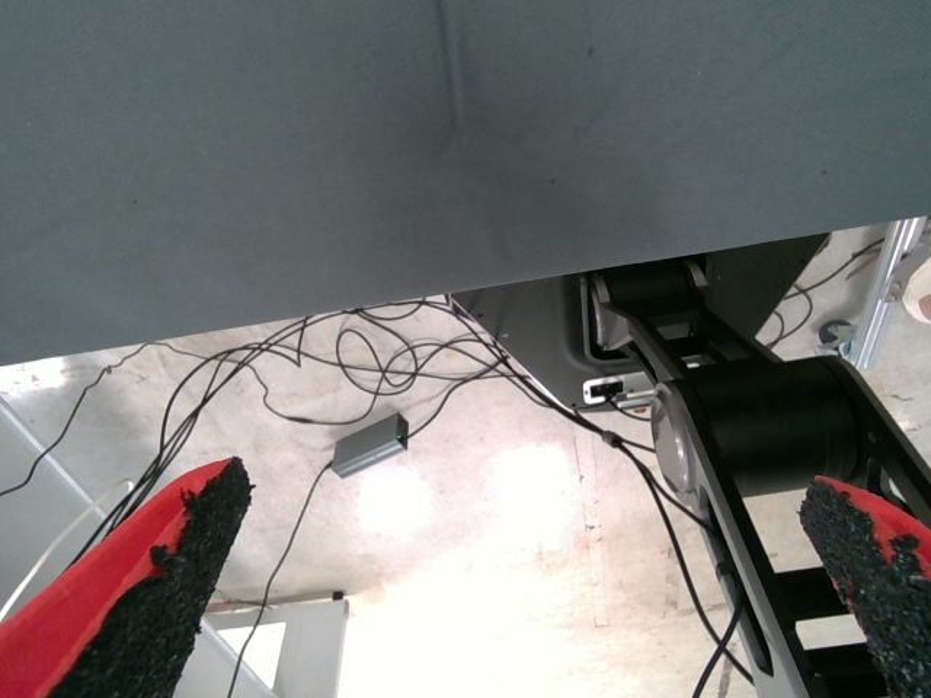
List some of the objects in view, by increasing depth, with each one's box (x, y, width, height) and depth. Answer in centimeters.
silver metal pole: [847, 217, 80, 154], 106.8 cm
gray power adapter: [332, 413, 77, 65], 130.5 cm

